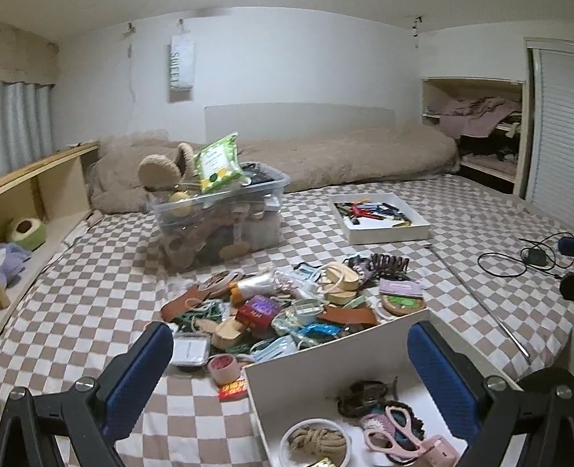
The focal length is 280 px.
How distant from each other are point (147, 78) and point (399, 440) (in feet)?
5.265

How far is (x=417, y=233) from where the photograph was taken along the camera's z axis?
0.791m

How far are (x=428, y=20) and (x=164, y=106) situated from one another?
1.555 m

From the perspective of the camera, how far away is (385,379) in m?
0.356

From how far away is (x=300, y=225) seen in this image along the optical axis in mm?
928

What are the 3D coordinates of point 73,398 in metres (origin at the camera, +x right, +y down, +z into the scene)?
(-0.063, 0.048, 0.054)

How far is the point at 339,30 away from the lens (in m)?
1.296

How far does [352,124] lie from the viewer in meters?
1.550

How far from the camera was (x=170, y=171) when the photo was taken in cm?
60.4

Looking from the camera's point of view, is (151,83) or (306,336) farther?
(151,83)

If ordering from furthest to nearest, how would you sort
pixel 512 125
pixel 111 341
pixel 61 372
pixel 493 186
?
pixel 493 186 > pixel 512 125 > pixel 111 341 > pixel 61 372

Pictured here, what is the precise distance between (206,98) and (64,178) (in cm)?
79.3

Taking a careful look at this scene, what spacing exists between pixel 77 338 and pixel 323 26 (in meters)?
1.724

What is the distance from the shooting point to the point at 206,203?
0.654 m

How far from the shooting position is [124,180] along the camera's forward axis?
102.7cm

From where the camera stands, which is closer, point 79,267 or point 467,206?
point 79,267

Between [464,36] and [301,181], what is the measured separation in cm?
132.8

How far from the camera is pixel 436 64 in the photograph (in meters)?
1.364

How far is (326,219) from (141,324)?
0.680 meters

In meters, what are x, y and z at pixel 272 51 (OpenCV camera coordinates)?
(-0.078, -0.964, 1.267)

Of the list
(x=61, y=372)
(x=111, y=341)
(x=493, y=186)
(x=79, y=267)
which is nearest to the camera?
(x=61, y=372)

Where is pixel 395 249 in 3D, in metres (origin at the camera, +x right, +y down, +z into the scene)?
(0.309, 0.044, 0.757)

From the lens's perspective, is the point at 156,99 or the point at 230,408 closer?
the point at 230,408
